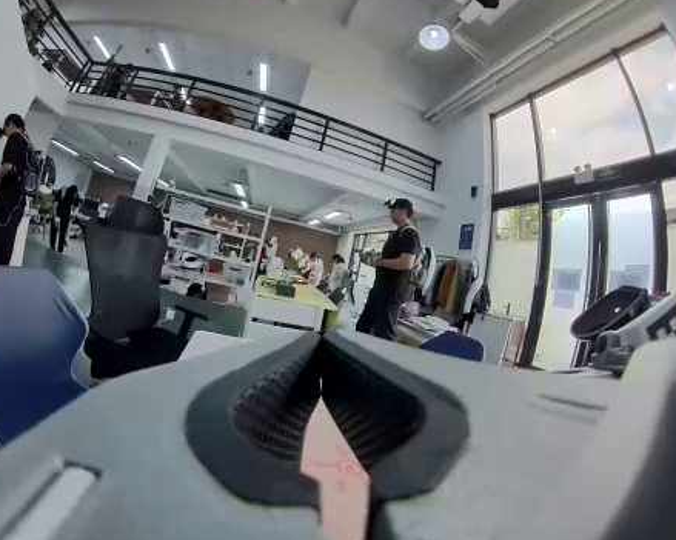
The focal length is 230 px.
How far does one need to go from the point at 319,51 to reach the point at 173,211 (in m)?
4.296

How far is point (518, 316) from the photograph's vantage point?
9.670 ft

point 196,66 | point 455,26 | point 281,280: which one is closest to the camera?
point 281,280

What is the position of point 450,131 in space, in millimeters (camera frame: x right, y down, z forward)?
(2578, -2961, 4280)

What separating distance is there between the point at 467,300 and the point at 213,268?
403.2 centimetres

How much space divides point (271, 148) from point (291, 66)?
2.781m

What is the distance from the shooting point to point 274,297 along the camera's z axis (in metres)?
1.643

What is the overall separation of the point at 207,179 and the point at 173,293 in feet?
12.450

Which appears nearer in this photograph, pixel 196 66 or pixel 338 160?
pixel 338 160

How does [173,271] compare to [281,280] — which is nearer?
[281,280]

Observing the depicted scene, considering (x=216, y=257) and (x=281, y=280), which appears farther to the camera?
(x=216, y=257)

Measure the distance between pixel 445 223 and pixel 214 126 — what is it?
451.7cm

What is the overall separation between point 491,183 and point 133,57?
955.9 centimetres

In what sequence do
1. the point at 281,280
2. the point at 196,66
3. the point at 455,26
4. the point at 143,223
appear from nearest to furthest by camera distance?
the point at 143,223
the point at 281,280
the point at 455,26
the point at 196,66

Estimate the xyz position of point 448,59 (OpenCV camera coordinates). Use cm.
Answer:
(250.7, -432.6, 340.2)

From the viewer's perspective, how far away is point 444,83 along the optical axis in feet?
13.575

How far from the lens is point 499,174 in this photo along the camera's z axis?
350.8cm

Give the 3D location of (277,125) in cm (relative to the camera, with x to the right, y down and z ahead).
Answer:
(-113.8, -272.5, 372.7)

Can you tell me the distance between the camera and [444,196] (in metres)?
4.387

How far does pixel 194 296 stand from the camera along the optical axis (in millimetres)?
3467

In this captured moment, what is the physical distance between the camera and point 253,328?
108.1cm

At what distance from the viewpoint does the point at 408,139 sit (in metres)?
4.375

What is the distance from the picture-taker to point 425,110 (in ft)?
14.185
